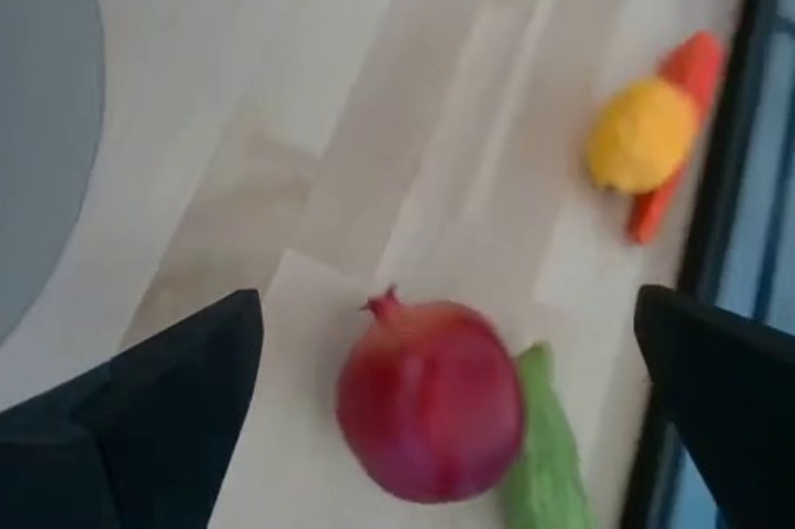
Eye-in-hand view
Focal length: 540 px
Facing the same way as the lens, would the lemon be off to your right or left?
right
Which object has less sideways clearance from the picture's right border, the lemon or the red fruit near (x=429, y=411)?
the lemon
